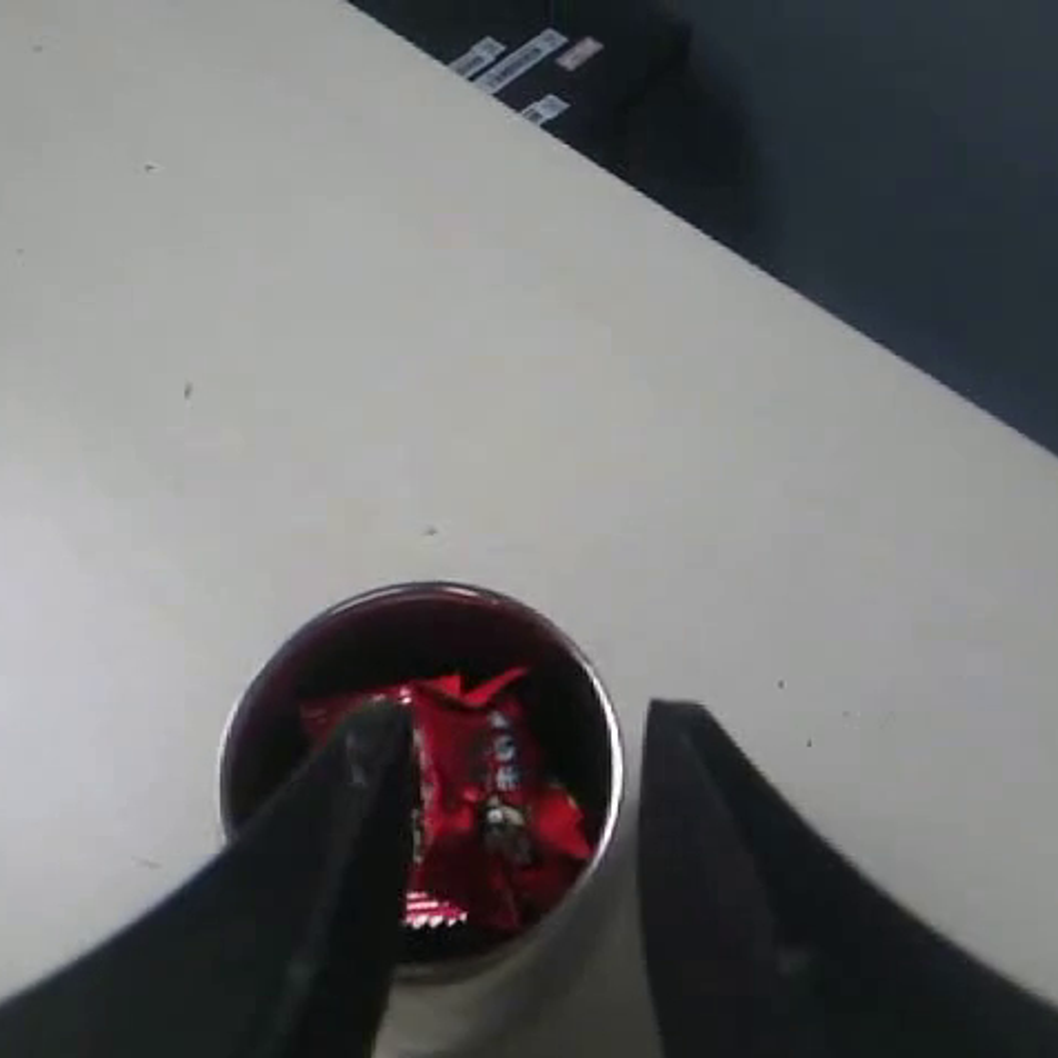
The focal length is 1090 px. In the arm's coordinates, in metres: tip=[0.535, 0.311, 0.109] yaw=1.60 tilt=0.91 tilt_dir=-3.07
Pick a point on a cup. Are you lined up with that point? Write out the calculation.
Cup: pixel (585, 670)
Going straight down, the gripper lands at: (544, 901)
Error right in the image: about 0.008 m
Error up in the image: about 0.036 m
Image right, in the arm's axes = (cos(yaw), sin(yaw)) = (cos(1.60), sin(1.60)) = (-0.029, 1.000)
Image up, in the arm's axes = (-sin(yaw), cos(yaw)) = (-1.000, -0.029)
Move = error right * image right + error up * image up = 0.008 * (-0.029, 1.000) + 0.036 * (-1.000, -0.029) = (-0.036, 0.007) m
Target = tip + move = (0.535, 0.311) + (-0.036, 0.007) = (0.499, 0.318) m
Length of the move = sqrt((-0.036)^2 + 0.007^2) = 0.037 m
Lined up (within 0.02 m)? 0.037 >= 0.02, so no
